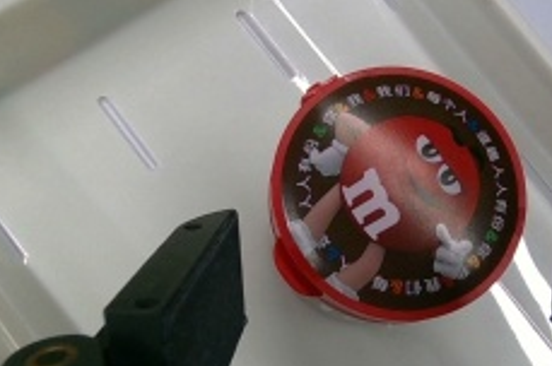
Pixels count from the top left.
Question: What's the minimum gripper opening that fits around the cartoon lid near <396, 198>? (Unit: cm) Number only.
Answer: 6.3

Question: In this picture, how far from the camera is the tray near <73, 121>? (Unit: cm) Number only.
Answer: 19.5

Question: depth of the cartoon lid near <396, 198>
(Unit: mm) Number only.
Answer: 126

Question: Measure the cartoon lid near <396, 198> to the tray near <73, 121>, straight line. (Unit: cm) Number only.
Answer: 13.8

